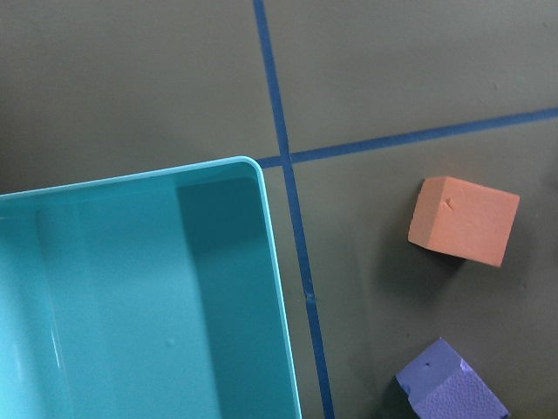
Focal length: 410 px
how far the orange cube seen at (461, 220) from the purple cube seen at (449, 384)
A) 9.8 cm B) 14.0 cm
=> B)
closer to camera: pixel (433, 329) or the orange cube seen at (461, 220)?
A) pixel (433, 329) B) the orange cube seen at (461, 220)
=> B)
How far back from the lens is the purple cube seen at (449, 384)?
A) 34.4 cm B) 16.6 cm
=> A)
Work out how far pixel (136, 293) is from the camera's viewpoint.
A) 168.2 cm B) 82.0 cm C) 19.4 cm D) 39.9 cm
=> D)
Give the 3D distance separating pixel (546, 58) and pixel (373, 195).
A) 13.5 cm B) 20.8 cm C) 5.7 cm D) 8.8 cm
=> B)
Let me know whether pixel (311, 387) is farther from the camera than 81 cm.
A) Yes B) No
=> B)
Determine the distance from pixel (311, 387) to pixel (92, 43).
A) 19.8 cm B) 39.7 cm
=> B)
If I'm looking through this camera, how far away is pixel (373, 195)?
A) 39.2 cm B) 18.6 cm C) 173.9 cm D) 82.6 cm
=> A)
